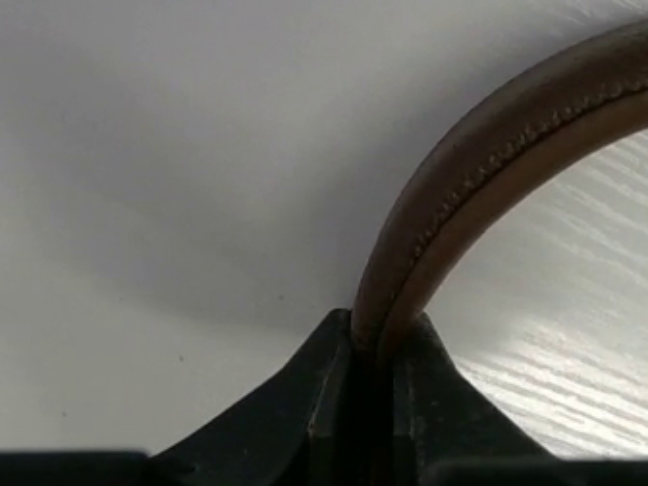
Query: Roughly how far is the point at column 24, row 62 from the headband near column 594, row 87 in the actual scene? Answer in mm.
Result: 99 mm.
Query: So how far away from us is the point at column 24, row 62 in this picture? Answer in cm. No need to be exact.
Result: 14 cm.
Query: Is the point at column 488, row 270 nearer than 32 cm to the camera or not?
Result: Yes.
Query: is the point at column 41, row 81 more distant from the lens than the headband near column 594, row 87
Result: Yes.
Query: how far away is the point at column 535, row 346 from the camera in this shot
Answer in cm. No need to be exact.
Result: 14 cm.
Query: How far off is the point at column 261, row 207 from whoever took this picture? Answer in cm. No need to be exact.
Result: 14 cm.
